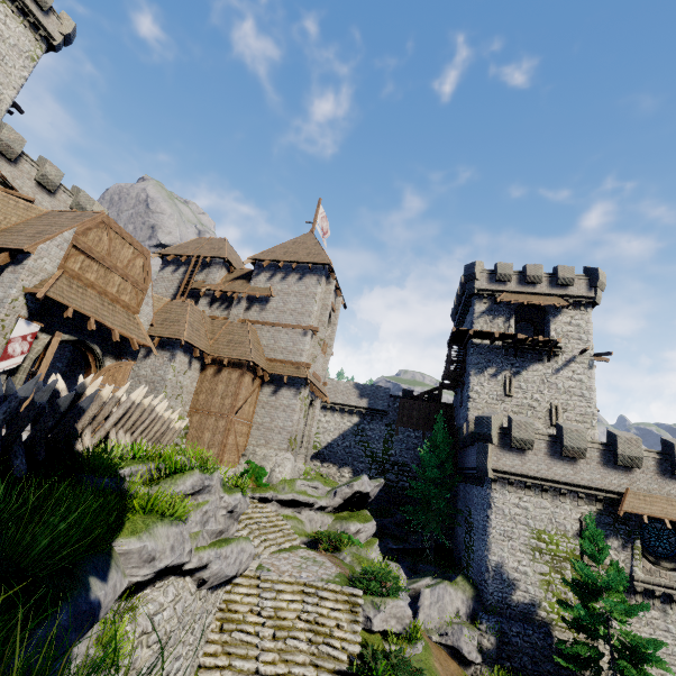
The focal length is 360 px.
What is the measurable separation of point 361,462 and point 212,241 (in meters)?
26.6

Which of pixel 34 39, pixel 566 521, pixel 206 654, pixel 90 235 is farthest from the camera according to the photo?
pixel 34 39

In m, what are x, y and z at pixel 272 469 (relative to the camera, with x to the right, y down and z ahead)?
(-4.20, 8.34, 22.74)

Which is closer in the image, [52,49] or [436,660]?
[436,660]

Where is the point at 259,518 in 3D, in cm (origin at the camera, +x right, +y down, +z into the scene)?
(-417, 955, 1906)

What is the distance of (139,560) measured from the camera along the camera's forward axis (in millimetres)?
7208

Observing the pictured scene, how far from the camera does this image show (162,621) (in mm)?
7846

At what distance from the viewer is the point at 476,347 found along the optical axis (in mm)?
32659

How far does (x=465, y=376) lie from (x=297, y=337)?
16.7 m

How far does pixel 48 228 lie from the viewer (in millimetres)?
13759

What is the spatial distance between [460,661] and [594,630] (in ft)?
23.3

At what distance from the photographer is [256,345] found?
2541cm

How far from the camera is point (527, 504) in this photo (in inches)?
917

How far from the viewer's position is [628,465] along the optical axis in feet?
74.0

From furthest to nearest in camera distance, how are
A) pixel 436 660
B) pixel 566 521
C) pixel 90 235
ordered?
pixel 566 521
pixel 436 660
pixel 90 235

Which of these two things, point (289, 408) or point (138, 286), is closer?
point (138, 286)

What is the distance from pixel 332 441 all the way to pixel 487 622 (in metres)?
21.3

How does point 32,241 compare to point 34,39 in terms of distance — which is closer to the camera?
point 32,241

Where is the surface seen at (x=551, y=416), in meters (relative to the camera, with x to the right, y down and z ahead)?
(17.27, 6.28, 29.61)

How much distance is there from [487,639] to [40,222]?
30492 mm

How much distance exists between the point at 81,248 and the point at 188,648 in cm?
1418

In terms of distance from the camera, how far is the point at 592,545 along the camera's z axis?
62.6 ft

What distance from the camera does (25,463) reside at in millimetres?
6791
